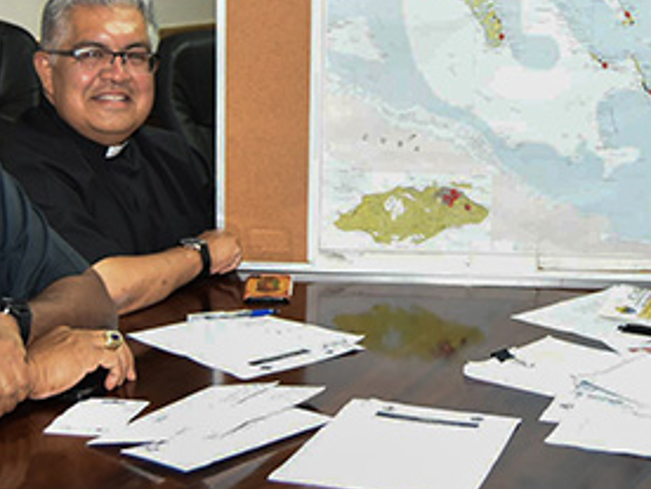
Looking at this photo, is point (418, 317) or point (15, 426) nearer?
point (15, 426)

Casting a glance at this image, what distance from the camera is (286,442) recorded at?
167cm

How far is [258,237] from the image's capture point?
2.52 meters

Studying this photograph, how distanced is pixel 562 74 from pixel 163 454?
1120 millimetres

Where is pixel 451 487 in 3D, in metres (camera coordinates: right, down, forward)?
(0.14, 0.27, 1.52)

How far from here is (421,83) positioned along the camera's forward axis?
2.43 metres

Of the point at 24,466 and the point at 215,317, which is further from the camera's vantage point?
the point at 215,317

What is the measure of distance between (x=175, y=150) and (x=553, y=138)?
0.83 meters

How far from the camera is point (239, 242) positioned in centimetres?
252

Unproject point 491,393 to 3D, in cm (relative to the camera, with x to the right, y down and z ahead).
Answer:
(22, 20, 185)

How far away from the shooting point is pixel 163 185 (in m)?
2.75

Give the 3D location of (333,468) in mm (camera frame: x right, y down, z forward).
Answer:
(11, 252, 1576)

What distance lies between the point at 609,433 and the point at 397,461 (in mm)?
282

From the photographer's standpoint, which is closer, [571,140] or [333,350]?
[333,350]

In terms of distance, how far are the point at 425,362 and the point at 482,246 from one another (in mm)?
521

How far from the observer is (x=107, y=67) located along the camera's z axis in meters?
2.56

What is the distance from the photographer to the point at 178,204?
2.77 m

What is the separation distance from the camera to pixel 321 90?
2454 mm

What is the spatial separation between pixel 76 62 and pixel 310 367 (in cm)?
90

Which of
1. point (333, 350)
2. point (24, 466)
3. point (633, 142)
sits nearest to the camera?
point (24, 466)

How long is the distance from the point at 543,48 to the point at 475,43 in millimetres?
122

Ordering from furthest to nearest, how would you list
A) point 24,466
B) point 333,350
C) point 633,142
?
point 633,142 > point 333,350 > point 24,466

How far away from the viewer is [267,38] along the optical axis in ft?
8.08
